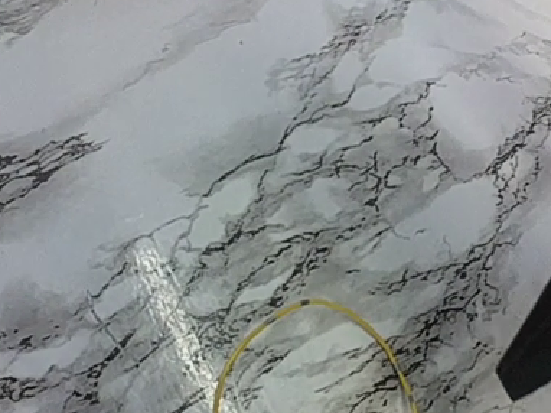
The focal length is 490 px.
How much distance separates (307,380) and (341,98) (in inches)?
4.62

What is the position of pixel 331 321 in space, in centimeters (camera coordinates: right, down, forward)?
(1.8, 3.8, 15.9)

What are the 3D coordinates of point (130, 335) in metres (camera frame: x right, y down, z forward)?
(-0.047, 0.040, 0.148)

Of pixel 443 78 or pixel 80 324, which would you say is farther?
pixel 443 78

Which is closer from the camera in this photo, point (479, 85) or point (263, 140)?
point (263, 140)

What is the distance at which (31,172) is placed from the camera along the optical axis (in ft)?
0.558

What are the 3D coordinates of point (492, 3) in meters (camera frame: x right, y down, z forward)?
(0.130, -0.129, 0.264)

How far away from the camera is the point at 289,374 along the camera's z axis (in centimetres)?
14.9

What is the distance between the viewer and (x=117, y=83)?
0.635 ft

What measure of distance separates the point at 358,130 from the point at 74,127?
11.5cm

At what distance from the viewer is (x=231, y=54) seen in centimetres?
20.9

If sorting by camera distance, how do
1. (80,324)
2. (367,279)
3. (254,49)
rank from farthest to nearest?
1. (254,49)
2. (367,279)
3. (80,324)

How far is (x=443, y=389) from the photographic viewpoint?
15.3 centimetres

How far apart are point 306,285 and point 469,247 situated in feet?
0.224

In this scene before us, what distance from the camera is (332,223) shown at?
6.96 inches

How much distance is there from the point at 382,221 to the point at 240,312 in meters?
0.064

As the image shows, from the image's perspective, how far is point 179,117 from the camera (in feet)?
0.621

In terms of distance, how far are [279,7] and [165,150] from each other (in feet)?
0.323

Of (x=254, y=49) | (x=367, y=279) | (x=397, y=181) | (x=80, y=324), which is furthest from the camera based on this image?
(x=254, y=49)

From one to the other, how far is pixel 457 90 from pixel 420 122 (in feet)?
0.111

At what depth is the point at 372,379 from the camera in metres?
0.152

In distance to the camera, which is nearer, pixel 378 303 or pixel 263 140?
pixel 378 303

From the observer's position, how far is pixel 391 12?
0.240 metres
